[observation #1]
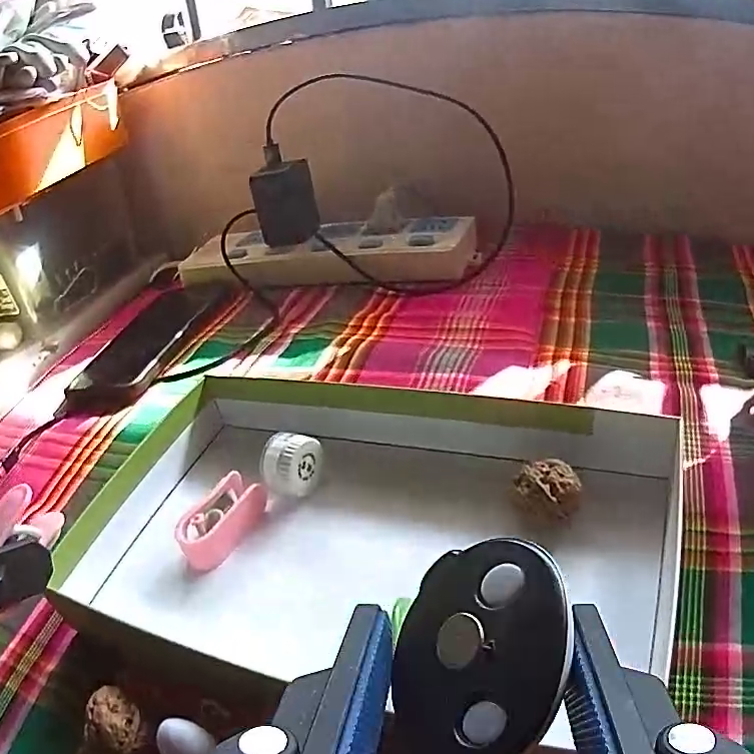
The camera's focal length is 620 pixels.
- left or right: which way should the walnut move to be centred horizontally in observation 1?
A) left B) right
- A
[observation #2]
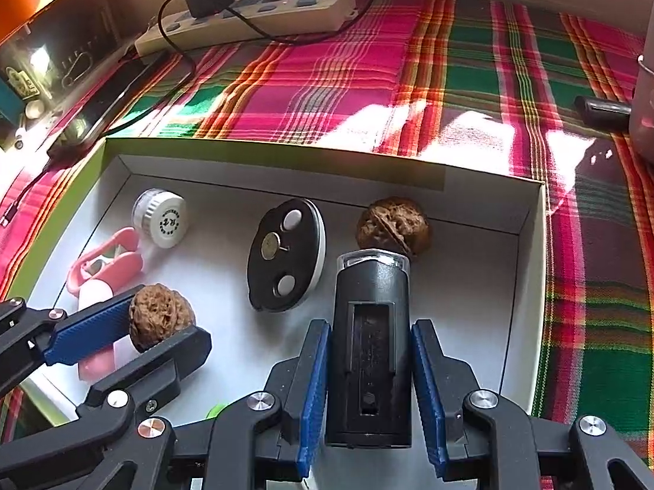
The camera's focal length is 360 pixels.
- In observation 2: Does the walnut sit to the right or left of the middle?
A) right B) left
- B
